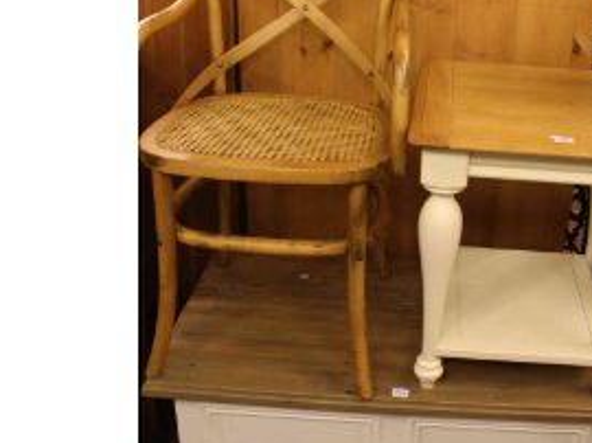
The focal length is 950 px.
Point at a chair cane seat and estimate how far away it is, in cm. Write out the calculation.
Location: (268, 139)
Edges: (141, 139), (384, 139)
Size in pixels = 384 - 141 = 243 px
True size ≈ 45.0 cm
Distance = focal length · true size / size in pixels = 950 · 45.0 / 243 = 175.9 cm
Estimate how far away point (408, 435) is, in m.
1.825
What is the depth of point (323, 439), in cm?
184.1
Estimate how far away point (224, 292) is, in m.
2.055
